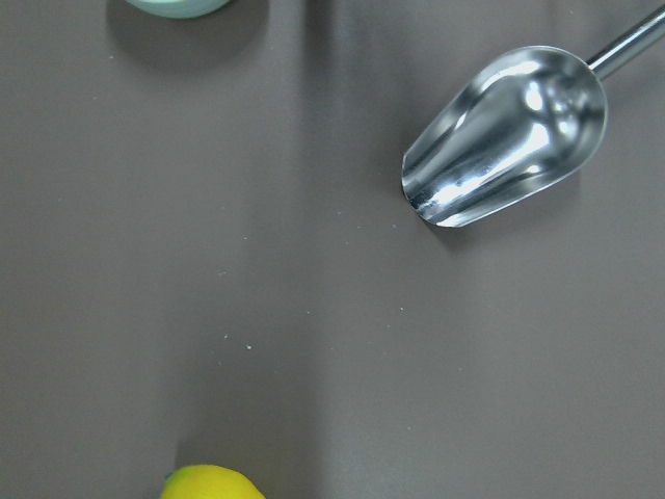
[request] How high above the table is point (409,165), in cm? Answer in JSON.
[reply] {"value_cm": 1.6}
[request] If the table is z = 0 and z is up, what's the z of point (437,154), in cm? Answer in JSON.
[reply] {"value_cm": 2.0}
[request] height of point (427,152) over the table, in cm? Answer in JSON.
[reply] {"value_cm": 2.0}
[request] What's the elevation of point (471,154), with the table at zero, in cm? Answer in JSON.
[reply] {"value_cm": 2.2}
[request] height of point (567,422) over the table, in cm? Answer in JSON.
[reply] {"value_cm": 0.0}
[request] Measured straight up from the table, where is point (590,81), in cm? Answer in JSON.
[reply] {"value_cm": 4.6}
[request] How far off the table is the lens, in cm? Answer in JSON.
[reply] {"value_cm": 36.3}
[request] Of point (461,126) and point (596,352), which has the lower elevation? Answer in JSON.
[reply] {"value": "point (596,352)"}
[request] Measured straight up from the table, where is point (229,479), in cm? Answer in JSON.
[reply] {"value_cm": 3.5}
